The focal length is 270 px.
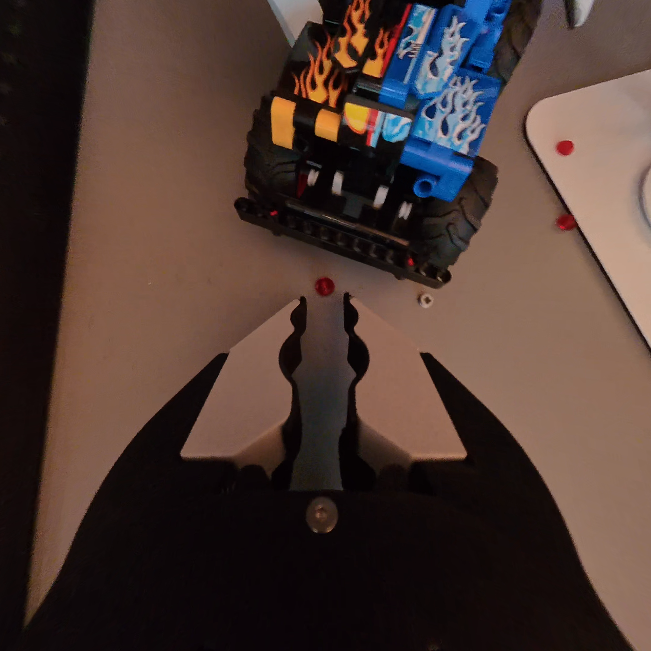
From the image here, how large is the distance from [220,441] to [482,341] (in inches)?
6.05

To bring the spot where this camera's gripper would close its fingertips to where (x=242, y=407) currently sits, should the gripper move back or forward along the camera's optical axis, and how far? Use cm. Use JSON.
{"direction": "back", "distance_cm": 7.8}

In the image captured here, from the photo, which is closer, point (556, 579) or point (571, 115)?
point (556, 579)

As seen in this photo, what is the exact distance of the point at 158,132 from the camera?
17.7cm

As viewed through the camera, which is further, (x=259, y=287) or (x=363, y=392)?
(x=259, y=287)

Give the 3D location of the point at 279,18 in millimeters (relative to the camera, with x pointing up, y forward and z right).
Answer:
(126, 112, -19)

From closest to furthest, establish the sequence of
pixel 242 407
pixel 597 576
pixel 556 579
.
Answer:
pixel 556 579 → pixel 242 407 → pixel 597 576

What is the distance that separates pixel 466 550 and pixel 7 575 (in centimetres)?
19.1

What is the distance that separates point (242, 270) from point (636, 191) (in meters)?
0.268

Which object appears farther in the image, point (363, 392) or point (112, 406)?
point (112, 406)

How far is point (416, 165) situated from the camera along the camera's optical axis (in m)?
0.097

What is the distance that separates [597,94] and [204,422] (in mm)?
329

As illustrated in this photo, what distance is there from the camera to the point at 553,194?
0.607 feet

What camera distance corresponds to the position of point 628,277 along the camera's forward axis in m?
0.172

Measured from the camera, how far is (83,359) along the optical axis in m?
0.147

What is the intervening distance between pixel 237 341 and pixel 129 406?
6.4 cm

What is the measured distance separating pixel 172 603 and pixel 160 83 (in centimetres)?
26.6

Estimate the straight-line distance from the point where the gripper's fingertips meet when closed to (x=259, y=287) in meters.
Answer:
0.041

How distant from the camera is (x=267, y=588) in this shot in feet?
0.135

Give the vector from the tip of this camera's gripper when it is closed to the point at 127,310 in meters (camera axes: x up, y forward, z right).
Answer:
(-0.006, 0.001, -0.112)

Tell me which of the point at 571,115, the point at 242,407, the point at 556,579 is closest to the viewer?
the point at 556,579

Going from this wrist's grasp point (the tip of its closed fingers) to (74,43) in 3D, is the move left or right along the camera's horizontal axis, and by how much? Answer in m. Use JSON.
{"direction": "left", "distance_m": 0.163}

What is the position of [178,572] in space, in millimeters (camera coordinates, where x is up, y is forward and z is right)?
(-38, 42, -23)

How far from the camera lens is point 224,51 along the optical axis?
7.60 inches

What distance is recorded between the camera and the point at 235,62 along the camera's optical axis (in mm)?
192

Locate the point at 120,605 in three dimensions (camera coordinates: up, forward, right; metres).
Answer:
(-0.040, 0.039, -0.029)

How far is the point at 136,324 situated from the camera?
0.499 ft
